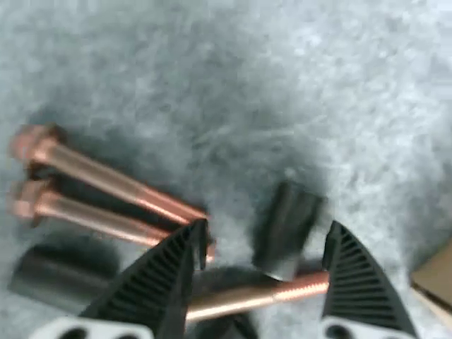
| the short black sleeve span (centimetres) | 3.3 |
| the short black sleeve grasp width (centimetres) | 1.7 |
